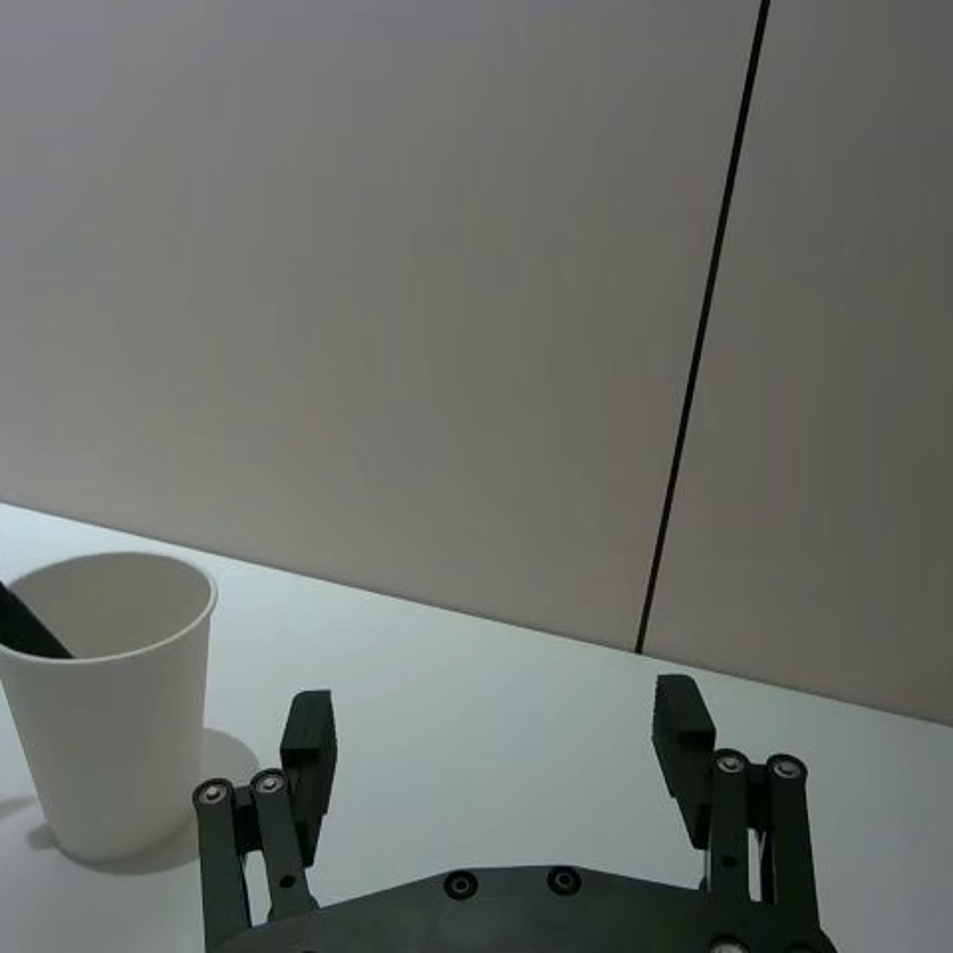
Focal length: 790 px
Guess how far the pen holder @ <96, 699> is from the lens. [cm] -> 28.6
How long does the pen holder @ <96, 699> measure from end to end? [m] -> 0.129
